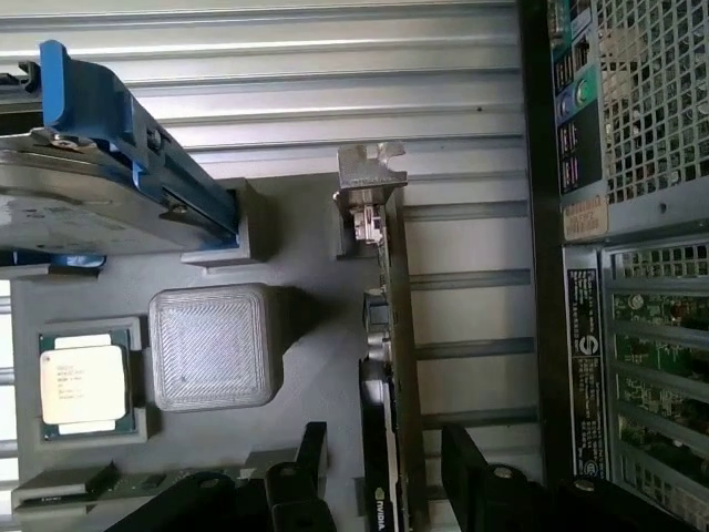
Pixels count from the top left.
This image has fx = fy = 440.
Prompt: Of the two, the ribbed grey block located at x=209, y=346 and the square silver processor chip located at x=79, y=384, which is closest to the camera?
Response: ribbed grey block

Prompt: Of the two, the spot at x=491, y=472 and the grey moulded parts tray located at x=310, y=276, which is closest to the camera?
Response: spot at x=491, y=472

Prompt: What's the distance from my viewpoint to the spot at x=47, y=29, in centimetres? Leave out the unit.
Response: 25.3

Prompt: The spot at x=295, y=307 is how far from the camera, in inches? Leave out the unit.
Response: 9.3

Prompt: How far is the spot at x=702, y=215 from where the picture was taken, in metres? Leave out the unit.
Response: 0.141

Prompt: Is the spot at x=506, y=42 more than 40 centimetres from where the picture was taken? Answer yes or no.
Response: No

